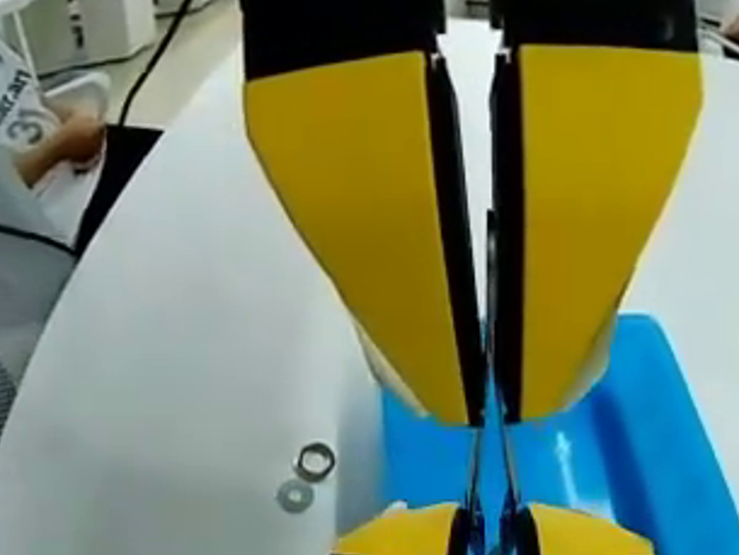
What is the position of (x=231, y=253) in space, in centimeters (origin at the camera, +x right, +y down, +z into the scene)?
(-9.2, -1.5, 32.9)

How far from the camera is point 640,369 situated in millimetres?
201

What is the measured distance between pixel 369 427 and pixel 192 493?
90 millimetres

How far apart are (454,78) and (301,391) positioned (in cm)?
40.9

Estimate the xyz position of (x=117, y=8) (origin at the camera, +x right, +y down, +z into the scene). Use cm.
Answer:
(-179.7, -171.7, 279.1)

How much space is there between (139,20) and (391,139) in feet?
12.49

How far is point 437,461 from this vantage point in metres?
0.21

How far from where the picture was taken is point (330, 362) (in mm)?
262

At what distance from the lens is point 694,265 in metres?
0.30

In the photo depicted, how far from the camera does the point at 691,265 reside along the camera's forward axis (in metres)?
0.30

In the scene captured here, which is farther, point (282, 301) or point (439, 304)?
point (282, 301)

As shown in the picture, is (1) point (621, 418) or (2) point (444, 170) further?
(1) point (621, 418)

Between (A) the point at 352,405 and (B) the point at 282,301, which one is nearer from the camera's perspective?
(A) the point at 352,405

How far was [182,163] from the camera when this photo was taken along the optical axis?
0.42m

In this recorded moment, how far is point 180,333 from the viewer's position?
0.918ft

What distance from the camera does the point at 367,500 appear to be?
20.6 centimetres

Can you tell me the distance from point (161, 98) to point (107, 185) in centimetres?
188.0
